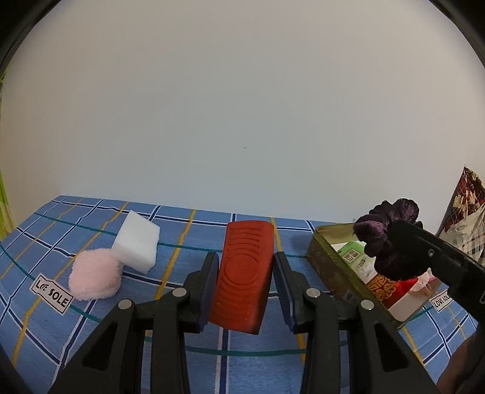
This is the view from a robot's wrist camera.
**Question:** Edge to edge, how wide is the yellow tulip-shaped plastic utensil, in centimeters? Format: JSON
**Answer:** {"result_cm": null}

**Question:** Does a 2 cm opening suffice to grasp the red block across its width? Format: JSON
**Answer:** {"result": false}

